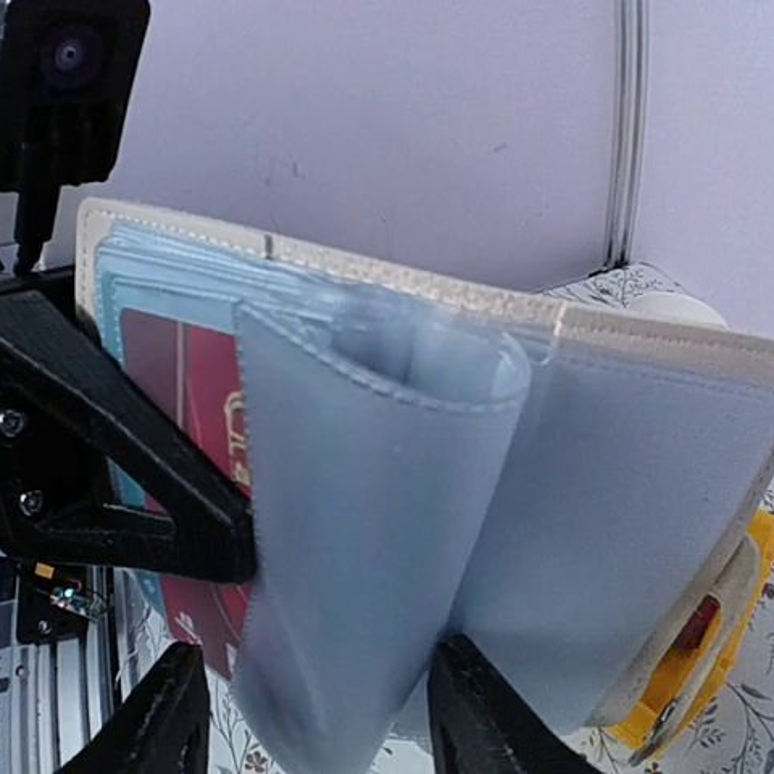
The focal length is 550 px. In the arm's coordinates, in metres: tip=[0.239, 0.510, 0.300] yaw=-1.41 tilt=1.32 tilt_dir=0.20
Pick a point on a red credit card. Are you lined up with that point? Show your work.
Red credit card: pixel (197, 420)
Where the gripper would land, going straight down: (317, 665)
Offset right in the image ≈ -0.012 m
Offset up in the image ≈ 0.027 m
Image right, in the arm's axes = (cos(yaw), sin(yaw)) = (cos(-1.41), sin(-1.41)) = (0.160, -0.987)
Image up, in the arm's axes = (-sin(yaw), cos(yaw)) = (0.987, 0.160)
Move = offset right · image right + offset up · image up = -0.012 · (0.160, -0.987) + 0.027 · (0.987, 0.160) = (0.025, 0.016) m
Target = tip + move = (0.239, 0.510) + (0.025, 0.016) = (0.264, 0.526) m
Length of the move = √(0.025² + 0.016²) = 0.030 m
Lined up (within 0.02 m)? 0.030 ≥ 0.02, so no
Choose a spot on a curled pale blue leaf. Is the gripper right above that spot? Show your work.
Curled pale blue leaf: pixel (357, 532)
Where the gripper would land, going straight down: (317, 665)
Offset right in the image ≈ 0.012 m
Offset up in the image ≈ 0.002 m
Image right, in the arm's axes = (cos(yaw), sin(yaw)) = (cos(-1.41), sin(-1.41)) = (0.160, -0.987)
Image up, in the arm's axes = (-sin(yaw), cos(yaw)) = (0.987, 0.160)
Move = offset right · image right + offset up · image up = 0.012 · (0.160, -0.987) + 0.002 · (0.987, 0.160) = (0.004, -0.012) m
Target = tip + move = (0.239, 0.510) + (0.004, -0.012) = (0.243, 0.498) m
Length of the move = √(0.004² + (-0.012)²) = 0.013 m
Lined up (within 0.02 m)? 0.013 < 0.02, so yes
